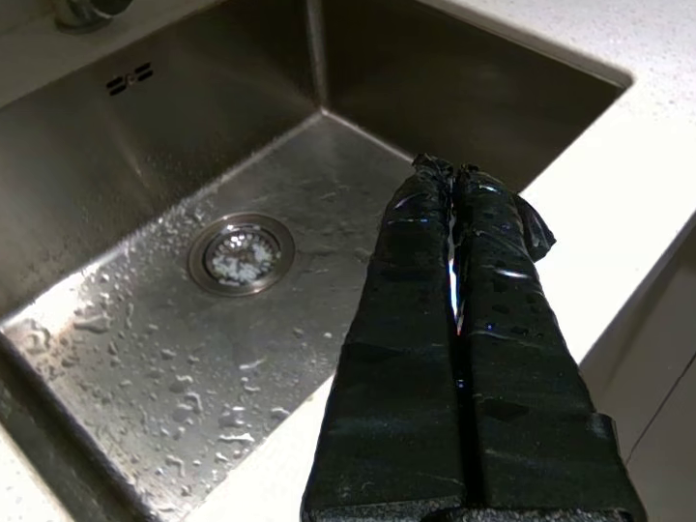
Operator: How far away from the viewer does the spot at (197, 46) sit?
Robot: 65.9 cm
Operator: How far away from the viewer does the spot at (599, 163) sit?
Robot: 44.9 cm
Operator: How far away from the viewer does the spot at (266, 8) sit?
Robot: 69.7 cm
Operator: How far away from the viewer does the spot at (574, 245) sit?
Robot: 40.2 cm
